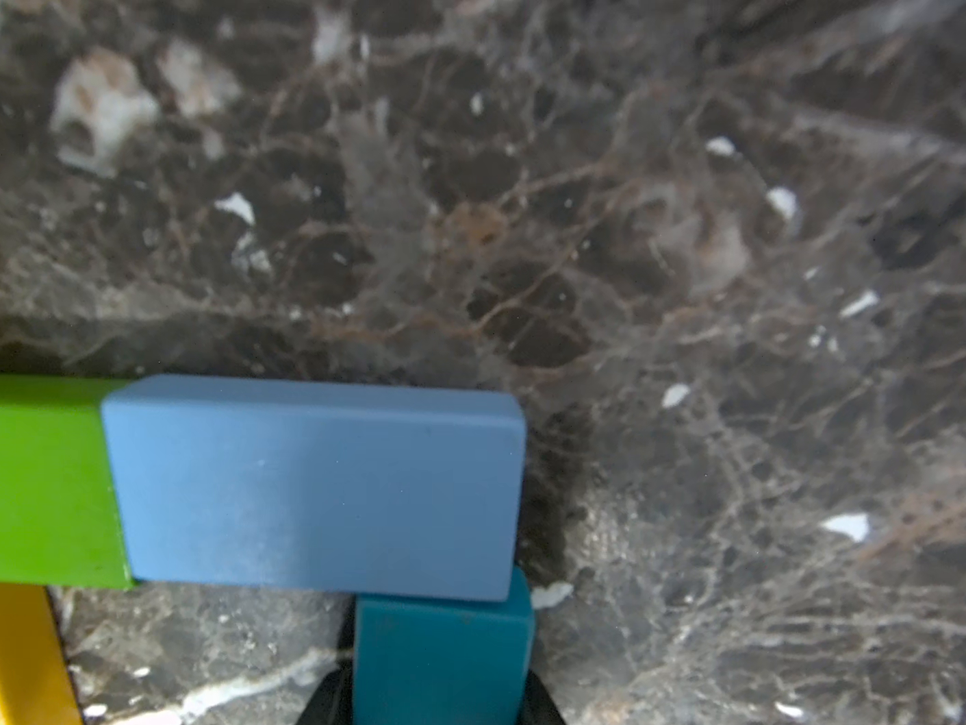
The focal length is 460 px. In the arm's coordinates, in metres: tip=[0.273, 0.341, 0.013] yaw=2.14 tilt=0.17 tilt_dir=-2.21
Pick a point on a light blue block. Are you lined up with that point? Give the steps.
Light blue block: pixel (316, 490)
Where the gripper would land: (428, 683)
Gap right in the image: about -0.016 m
Gap up in the image: about 0.047 m
Image right, in the arm's axes = (cos(yaw), sin(yaw)) = (cos(2.14), sin(2.14)) = (-0.539, 0.842)
Image up, in the arm's axes = (-sin(yaw), cos(yaw)) = (-0.842, -0.539)
Move = gap right * image right + gap up * image up = -0.016 * (-0.539, 0.842) + 0.047 * (-0.842, -0.539) = (-0.031, -0.039) m
New position = tip + move = (0.273, 0.341) + (-0.031, -0.039) = (0.242, 0.302) m
Length of the move = sqrt((-0.031)^2 + (-0.039)^2) = 0.050 m
Lined up (within 0.02 m)? 0.050 >= 0.02, so no
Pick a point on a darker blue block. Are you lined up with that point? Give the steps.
Darker blue block: pixel (435, 699)
Where the gripper would land: (428, 683)
Gap right in the image: about 0.002 m
Gap up in the image: about 0.012 m (measured in the arm's xy plane; from this camera angle, the point appears below the landing spot)
Image right, in the arm's axes = (cos(yaw), sin(yaw)) = (cos(2.14), sin(2.14)) = (-0.539, 0.842)
Image up, in the arm's axes = (-sin(yaw), cos(yaw)) = (-0.842, -0.539)
Move = gap right * image right + gap up * image up = 0.002 * (-0.539, 0.842) + 0.012 * (-0.842, -0.539) = (-0.011, -0.005) m
New position = tip + move = (0.273, 0.341) + (-0.011, -0.005) = (0.262, 0.336) m
Length of the move = sqrt((-0.011)^2 + (-0.005)^2) = 0.012 m
Lined up (within 0.02 m)? 0.012 < 0.02, so yes
